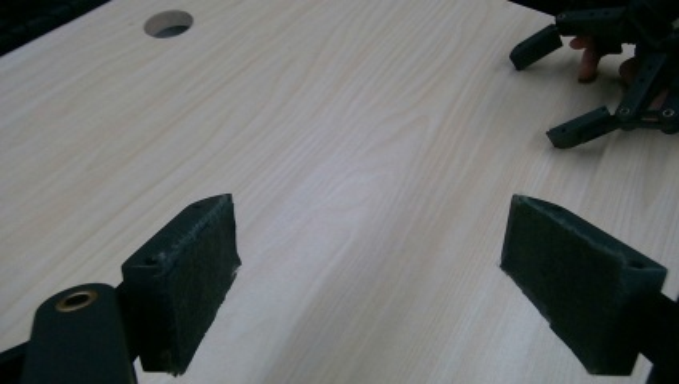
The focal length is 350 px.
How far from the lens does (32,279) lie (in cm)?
21.4

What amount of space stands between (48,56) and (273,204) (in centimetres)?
28.0

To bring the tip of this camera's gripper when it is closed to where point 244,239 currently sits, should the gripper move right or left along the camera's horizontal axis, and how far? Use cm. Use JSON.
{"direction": "left", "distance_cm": 7.3}

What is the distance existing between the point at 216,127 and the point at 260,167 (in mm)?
57

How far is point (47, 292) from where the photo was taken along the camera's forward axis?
210mm

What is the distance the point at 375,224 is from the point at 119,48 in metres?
0.304

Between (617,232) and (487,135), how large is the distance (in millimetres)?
112

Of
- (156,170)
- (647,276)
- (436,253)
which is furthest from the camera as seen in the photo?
(156,170)

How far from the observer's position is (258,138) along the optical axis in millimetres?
276

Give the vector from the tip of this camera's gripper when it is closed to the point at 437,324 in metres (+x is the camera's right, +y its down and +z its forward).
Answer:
(0.048, 0.070, 0.090)

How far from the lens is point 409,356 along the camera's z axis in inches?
7.64

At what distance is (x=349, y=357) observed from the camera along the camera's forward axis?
0.634ft

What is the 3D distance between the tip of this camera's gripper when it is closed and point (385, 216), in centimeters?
12.9

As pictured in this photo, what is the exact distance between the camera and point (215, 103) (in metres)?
0.297

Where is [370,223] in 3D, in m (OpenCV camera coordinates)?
(0.021, 0.021, 0.237)

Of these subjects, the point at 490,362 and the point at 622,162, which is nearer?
the point at 490,362

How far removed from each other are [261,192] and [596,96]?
0.995 ft

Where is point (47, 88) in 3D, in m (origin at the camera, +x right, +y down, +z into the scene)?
(-0.258, -0.091, 0.304)

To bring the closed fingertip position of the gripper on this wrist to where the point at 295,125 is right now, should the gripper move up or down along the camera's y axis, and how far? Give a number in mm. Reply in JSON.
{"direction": "up", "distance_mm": 62}

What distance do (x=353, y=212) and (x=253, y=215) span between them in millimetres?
68

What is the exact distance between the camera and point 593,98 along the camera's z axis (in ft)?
1.004

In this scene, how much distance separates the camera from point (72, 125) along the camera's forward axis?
0.924ft

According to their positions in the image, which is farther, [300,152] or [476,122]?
[476,122]

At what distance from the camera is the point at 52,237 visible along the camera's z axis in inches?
9.01

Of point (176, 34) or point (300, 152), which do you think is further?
point (176, 34)

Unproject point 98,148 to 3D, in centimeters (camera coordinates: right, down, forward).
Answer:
(-18.8, -3.5, 26.9)

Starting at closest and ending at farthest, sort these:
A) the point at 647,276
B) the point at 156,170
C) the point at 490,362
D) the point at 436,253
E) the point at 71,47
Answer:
the point at 647,276 → the point at 490,362 → the point at 436,253 → the point at 156,170 → the point at 71,47
